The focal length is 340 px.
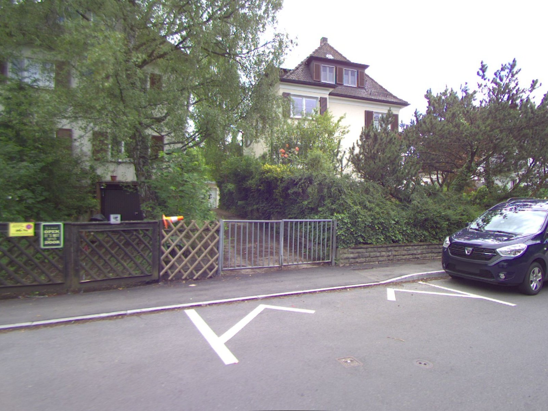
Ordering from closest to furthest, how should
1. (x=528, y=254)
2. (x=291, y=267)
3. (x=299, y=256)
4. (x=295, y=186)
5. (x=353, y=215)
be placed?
(x=528, y=254)
(x=291, y=267)
(x=353, y=215)
(x=299, y=256)
(x=295, y=186)

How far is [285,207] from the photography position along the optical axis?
11.3 meters

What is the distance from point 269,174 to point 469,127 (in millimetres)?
6608

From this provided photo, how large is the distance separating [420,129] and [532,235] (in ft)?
18.1

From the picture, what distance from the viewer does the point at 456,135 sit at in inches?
399

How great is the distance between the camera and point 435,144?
38.2ft

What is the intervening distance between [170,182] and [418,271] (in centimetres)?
619

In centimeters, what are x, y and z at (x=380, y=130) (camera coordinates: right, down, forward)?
(309, -209, 968)

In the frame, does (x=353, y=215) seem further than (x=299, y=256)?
No

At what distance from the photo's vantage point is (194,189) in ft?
23.9

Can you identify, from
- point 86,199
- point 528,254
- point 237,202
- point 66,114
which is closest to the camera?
point 528,254

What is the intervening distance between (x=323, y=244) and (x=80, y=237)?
16.8ft

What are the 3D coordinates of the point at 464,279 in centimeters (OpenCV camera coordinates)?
(397, 149, 680)

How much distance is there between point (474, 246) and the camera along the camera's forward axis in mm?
6272

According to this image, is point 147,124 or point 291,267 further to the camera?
point 147,124

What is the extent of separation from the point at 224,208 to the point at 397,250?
606 inches

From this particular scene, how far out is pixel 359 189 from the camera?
9.71 m

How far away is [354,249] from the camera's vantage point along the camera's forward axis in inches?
326

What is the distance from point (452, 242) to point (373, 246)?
2.07 metres

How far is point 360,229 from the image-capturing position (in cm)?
839

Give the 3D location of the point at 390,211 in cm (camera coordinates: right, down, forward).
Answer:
(310, 15, 878)

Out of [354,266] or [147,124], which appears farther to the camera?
[147,124]

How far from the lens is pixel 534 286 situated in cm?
594
